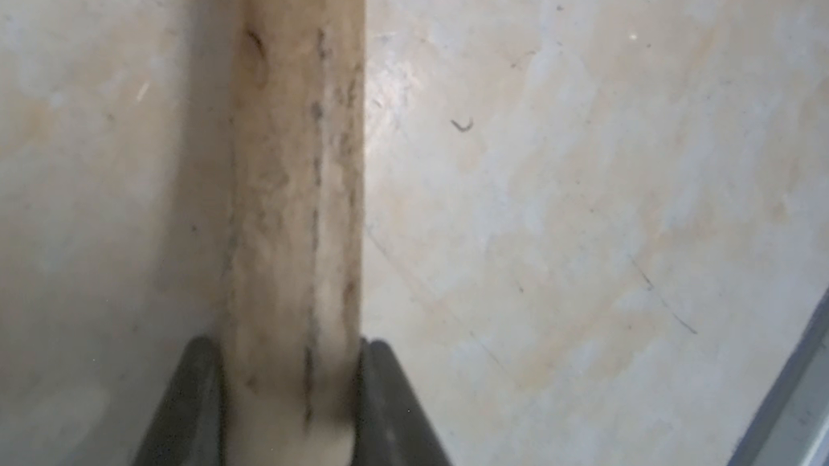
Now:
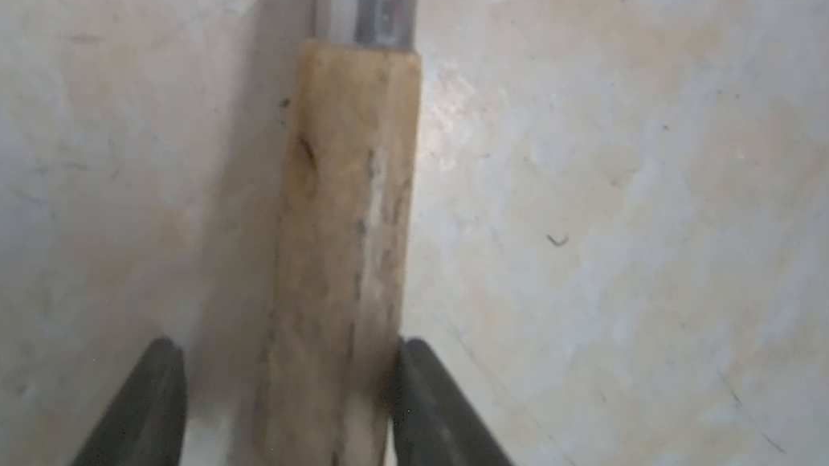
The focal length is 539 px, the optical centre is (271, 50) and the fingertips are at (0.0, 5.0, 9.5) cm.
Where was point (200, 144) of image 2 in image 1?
[62, 23]
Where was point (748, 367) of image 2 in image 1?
[656, 250]
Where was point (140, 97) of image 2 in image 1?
out of view
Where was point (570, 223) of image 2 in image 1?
[474, 107]
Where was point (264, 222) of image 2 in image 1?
[144, 111]
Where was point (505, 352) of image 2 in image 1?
[418, 245]
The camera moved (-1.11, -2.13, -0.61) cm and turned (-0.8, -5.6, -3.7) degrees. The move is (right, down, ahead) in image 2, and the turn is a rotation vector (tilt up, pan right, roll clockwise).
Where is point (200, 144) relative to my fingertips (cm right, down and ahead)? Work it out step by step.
Same point in image 1: (62, 23)
Lens distortion: small
With the camera's turn undone = (62, 23) rotated by (0.8, 5.6, 3.7) degrees = (123, 5)
Disparity in y = 5 - 144 = -139 px
Pixels from centre = 5 - 50 = -45 px
Depth = (focal length * move down - pixels from centre * move ahead) / disparity = (539 * (-2.13) - (-45) * (-0.61)) / (-139) = (-1148.07 - 27.45) / (-139) = -1175.52 / (-139) = 8.5 cm
Right of the camera = (x - centre x) * depth / focal length = (200 - 271) * 8.5 / 539 = -1.1 cm
Down from the camera = (y - centre y) * depth / focal length = (144 - 50) * 8.5 / 539 = 1.5 cm
From the fingertips = (right, down, depth) - fingertips = (-1.1, 1.5, 8.5) - (0.0, 5.0, 9.5) = (-1.1, -3.5, -1.0) cm
Would the fingertips close on that exact spot? no
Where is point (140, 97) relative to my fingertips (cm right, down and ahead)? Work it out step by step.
Same point in image 1: out of view, so can't triangulate
Depth by eye ≈ 8.6 cm
Right of the camera = (x - centre x) * depth / focal length = (140 - 271) * 8.6 / 539 = -2.1 cm
Down from the camera = (y - centre y) * depth / focal length = (97 - 50) * 8.6 / 539 = 0.7 cm
From the fingertips = (right, down, depth) - fingertips = (-2.1, 0.7, 8.6) - (0.0, 5.0, 9.5) = (-2.1, -4.3, -0.9) cm
Would the fingertips close on that exact spot? no
